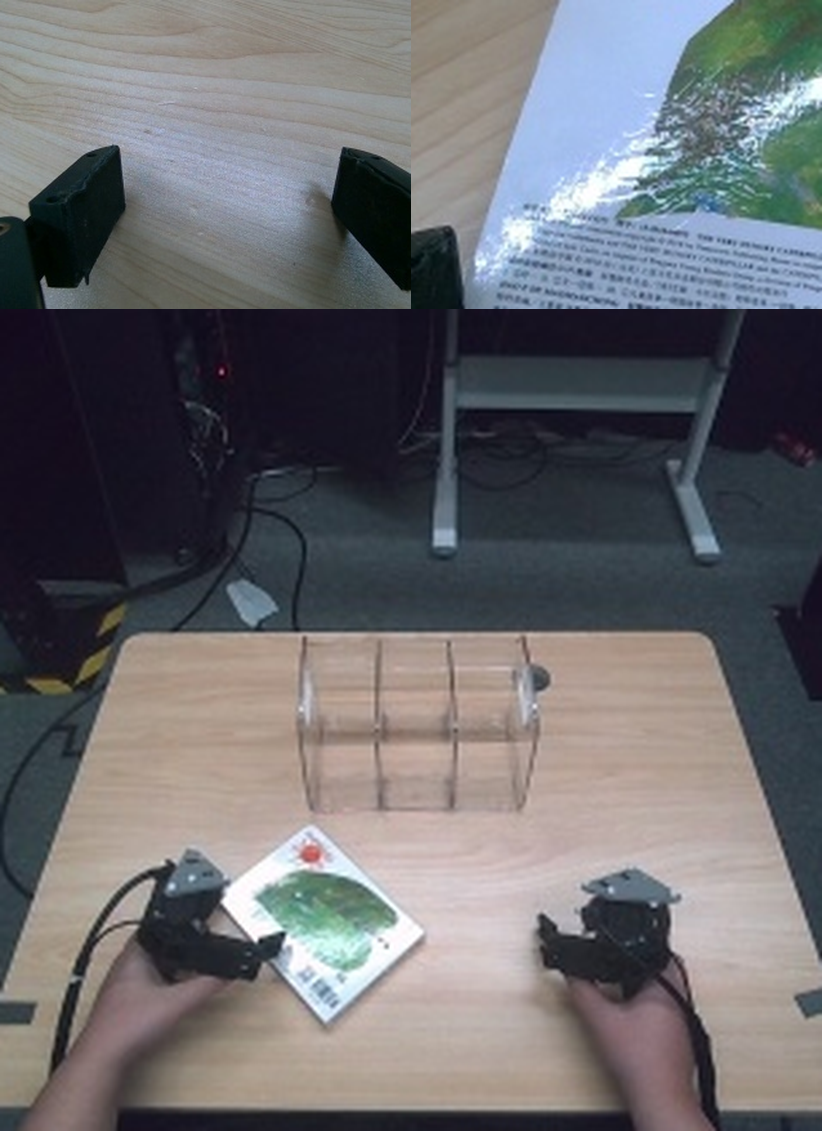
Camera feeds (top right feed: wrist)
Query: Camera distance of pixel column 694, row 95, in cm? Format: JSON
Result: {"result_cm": 11}
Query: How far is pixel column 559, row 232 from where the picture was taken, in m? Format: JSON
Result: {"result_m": 0.10}
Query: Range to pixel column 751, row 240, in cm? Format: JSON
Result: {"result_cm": 9}
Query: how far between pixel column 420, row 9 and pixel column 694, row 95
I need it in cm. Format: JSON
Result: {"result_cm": 7}
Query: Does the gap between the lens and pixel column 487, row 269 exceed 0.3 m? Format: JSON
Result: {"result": false}
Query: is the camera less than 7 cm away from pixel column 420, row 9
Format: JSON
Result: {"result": false}
